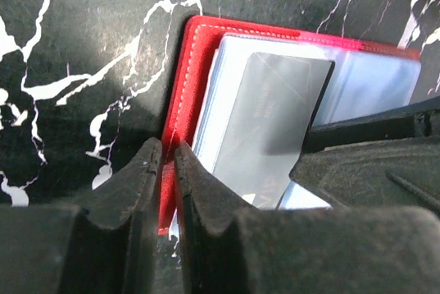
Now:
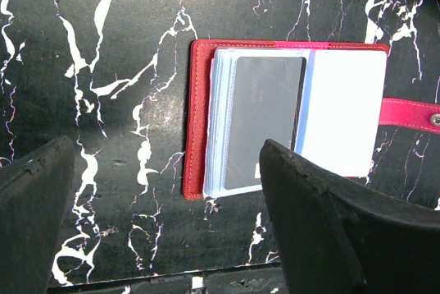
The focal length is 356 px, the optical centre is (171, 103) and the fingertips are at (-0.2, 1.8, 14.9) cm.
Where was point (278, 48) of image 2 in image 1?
[301, 41]
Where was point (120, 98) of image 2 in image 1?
[71, 104]
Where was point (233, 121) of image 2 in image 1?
[226, 143]
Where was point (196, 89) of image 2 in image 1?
[183, 91]
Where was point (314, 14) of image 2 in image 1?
[356, 0]
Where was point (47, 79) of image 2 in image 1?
out of view
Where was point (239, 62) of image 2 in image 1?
[251, 60]
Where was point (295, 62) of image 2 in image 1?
[321, 67]
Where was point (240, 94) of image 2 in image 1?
[243, 106]
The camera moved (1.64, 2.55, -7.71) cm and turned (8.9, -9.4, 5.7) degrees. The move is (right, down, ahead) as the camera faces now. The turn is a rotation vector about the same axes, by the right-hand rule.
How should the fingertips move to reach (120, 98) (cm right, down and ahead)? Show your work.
Match in image 1: (71, 104)
Lens distortion: small
Corrected for the turn = (71, 104) rotated by (-8.9, 9.4, -5.7) degrees = (134, 166)
Shift in y = 166 - 98 = 68 px
Pixels from centre = 166 - 103 = 63 px
Depth = (focal length * move down - pixels from centre * move ahead) / shift = (356 * 2.55 - 63 * (-7.71)) / 68 = (907.8 - (-485.73)) / 68 = 1393.53 / 68 = 20.5 cm
Right of the camera = (x - centre x) * depth / focal length = (120 - 171) * 20.5 / 356 = -2.9 cm
Down from the camera = (y - centre y) * depth / focal length = (98 - 103) * 20.5 / 356 = -0.3 cm
Offset = (right, down, depth) - fingertips = (-2.9, -0.3, 20.5) - (-0.2, 1.8, 14.9) = (-2.7, -2.1, 5.6) cm
Between the fingers? no
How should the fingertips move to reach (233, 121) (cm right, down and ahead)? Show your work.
Match in image 1: (226, 143)
Lens distortion: small
Corrected for the turn = (226, 143) rotated by (-8.9, 9.4, -5.7) degrees = (298, 194)
Shift in y = 194 - 121 = 73 px
Pixels from centre = 194 - 103 = 91 px
Depth = (focal length * move down - pixels from centre * move ahead) / shift = (356 * 2.55 - 91 * (-7.71)) / 73 = (907.8 - (-701.61)) / 73 = 1609.41 / 73 = 22.0 cm
Right of the camera = (x - centre x) * depth / focal length = (233 - 171) * 22.0 / 356 = 3.8 cm
Down from the camera = (y - centre y) * depth / focal length = (121 - 103) * 22.0 / 356 = 1.1 cm
Offset = (right, down, depth) - fingertips = (3.8, 1.1, 22.0) - (-0.2, 1.8, 14.9) = (4.0, -0.7, 7.1) cm
Between the fingers? no
